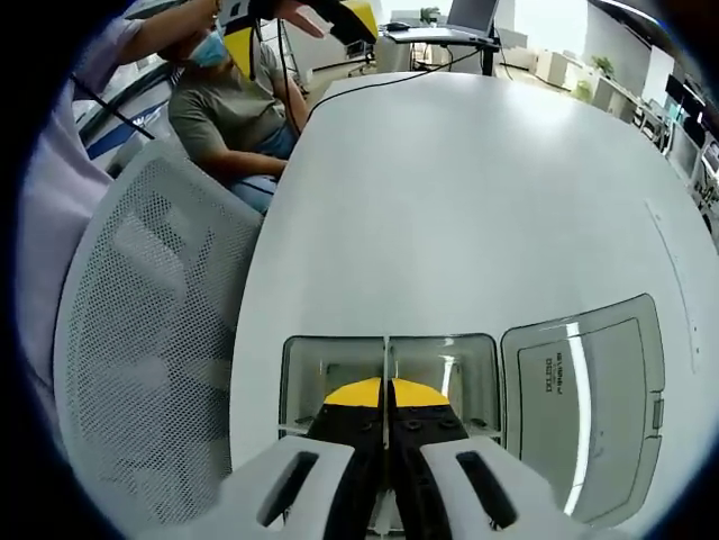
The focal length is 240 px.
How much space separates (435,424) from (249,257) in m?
0.24

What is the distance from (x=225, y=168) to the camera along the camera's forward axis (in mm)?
592

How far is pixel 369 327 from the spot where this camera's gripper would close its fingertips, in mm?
48

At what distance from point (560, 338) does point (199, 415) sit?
292 mm

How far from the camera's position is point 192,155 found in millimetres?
508

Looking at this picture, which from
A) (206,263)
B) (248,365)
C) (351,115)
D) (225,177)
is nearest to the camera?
(248,365)

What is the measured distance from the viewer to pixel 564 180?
0.22m

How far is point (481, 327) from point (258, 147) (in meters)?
0.91

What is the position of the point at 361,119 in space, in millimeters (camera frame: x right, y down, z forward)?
(-24, -241, 318)

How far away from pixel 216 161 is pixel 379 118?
576 mm

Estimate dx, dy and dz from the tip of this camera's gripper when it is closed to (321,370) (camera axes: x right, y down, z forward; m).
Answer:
(-0.048, 0.010, 0.019)

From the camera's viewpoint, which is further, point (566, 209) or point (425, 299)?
point (566, 209)

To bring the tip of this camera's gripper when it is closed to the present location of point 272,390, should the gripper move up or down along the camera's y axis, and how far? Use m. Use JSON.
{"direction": "down", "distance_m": 0.036}

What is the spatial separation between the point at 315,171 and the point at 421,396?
0.27m

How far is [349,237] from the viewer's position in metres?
0.21

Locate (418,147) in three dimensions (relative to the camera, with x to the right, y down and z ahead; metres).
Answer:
(0.052, -0.155, 0.263)

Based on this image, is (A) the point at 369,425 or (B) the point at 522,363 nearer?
(A) the point at 369,425

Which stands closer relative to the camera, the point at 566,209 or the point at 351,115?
the point at 566,209

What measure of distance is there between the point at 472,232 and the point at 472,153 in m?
0.13

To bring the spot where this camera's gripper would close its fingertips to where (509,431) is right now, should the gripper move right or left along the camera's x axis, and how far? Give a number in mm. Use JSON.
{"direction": "right", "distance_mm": 60}

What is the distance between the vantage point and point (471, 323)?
0.529 feet

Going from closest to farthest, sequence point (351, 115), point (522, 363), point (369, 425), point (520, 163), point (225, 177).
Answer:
point (369, 425), point (522, 363), point (520, 163), point (351, 115), point (225, 177)

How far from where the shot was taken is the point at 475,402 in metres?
0.12

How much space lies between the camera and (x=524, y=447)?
0.271 ft

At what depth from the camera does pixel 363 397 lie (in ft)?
0.29

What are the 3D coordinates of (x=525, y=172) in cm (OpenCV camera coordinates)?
(18.0, -12.1, 22.8)

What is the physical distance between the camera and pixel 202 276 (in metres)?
0.19
